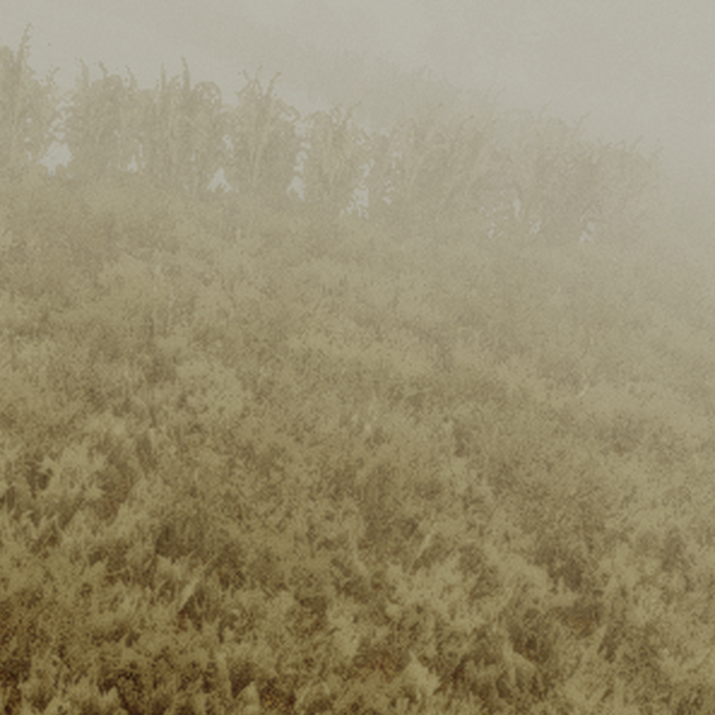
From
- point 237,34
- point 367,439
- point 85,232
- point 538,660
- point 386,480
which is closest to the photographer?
point 538,660

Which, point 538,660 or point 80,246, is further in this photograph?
point 80,246

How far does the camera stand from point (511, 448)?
19.1 ft

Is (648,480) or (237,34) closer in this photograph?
(648,480)

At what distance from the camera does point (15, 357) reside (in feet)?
17.5

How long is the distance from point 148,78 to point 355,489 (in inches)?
853

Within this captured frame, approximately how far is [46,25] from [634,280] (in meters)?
27.6

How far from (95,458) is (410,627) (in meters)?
2.09

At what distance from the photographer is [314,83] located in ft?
79.7

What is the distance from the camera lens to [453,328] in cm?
816

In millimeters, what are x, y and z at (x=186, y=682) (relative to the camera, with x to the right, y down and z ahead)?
(-820, 1516, 3654)

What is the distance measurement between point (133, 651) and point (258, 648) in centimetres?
71

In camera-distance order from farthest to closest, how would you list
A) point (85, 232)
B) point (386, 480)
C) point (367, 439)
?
point (85, 232) → point (367, 439) → point (386, 480)

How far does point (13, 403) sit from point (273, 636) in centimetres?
211

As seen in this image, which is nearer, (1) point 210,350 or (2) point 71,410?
(2) point 71,410

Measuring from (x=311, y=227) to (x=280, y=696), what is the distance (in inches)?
258

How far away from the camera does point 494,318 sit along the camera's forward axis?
27.4 ft

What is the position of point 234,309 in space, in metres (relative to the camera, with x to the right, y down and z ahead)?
(-1.15, -0.46, 6.98)

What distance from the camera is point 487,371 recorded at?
23.2ft

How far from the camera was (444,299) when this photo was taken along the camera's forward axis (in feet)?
26.8

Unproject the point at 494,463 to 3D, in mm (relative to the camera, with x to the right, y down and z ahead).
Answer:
(945, 736, 5685)
